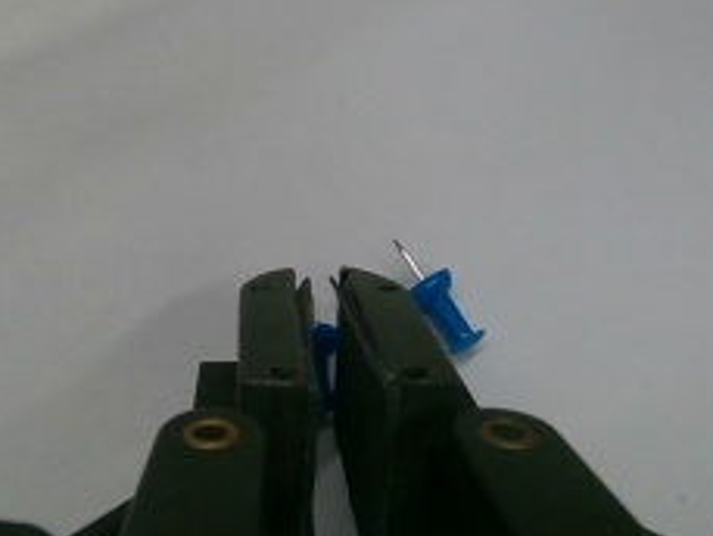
- Distance of pixel (630, 381) from the lens in inches?
= 4.8
- How far away does pixel (468, 282) sit from the point where this was shot in inches?
= 5.0
- Is pixel (45, 381) less than 1.6 in from the camera? Reply YES or NO.
= NO
- Please determine how far apart pixel (169, 353) and pixel (630, 381) are. [inches]
= 3.1
- Estimate how far from the lens pixel (325, 166) is. [inches]
= 5.4
